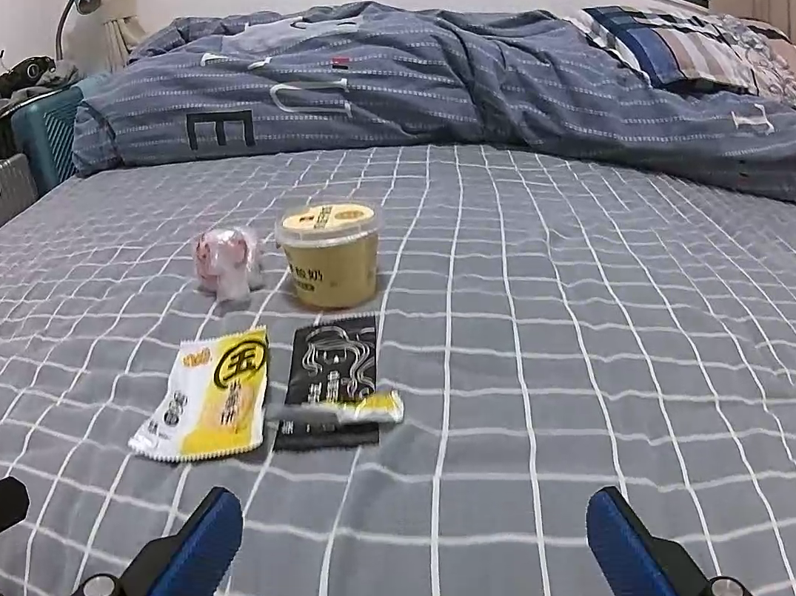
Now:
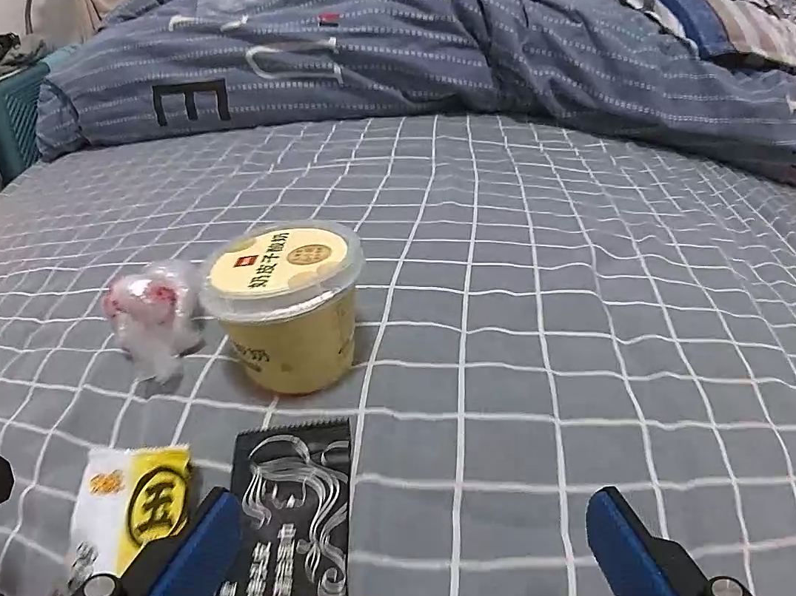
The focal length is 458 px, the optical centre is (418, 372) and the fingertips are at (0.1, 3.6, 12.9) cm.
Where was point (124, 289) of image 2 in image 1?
[213, 236]
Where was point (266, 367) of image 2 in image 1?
[318, 286]
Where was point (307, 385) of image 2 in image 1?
[345, 301]
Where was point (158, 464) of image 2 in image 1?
[241, 340]
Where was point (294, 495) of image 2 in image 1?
[338, 355]
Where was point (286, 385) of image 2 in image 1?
[330, 301]
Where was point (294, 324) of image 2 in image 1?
[342, 250]
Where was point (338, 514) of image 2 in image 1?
[368, 362]
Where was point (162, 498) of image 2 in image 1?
[246, 356]
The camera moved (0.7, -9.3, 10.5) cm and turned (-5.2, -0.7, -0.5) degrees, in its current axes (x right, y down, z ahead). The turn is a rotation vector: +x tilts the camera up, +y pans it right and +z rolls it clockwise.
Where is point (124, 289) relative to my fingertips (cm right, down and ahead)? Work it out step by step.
Match in image 1: (213, 236)
Lens distortion: too large to triangulate
Estimated depth ≈ 21.5 cm
Right of the camera ≈ -16.5 cm
Down from the camera ≈ -4.6 cm
Offset = (right, down, depth) - fingertips = (-16.5, -4.6, 21.5) - (0.1, 3.6, 12.9) = (-16.6, -8.2, 8.6) cm
Between the fingers? no
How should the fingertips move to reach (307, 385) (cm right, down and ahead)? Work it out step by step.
Match in image 1: (345, 301)
Lens distortion: small
With the camera's turn undone = (345, 301) rotated by (5.2, 0.7, 0.5) degrees = (350, 257)
Disparity in y = 257 - 385 = -128 px
Pixels from centre = 257 - 372 = -115 px
Depth = (focal length × move down - pixels from centre × move ahead) / disparity = (458 × (-9.3) - (-115) × 10.5) / (-128) = (-4259.4 - (-1207.5)) / (-128) = -3051.9 / (-128) = 23.8 cm
Right of the camera = (x - centre x) × depth / focal length = (307 - 418) × 23.8 / 458 = -5.8 cm
Down from the camera = (y - centre y) × depth / focal length = (385 - 372) × 23.8 / 458 = 0.7 cm
Offset = (right, down, depth) - fingertips = (-5.8, 0.7, 23.8) - (0.1, 3.6, 12.9) = (-5.9, -2.9, 10.9) cm
Between the fingers? no
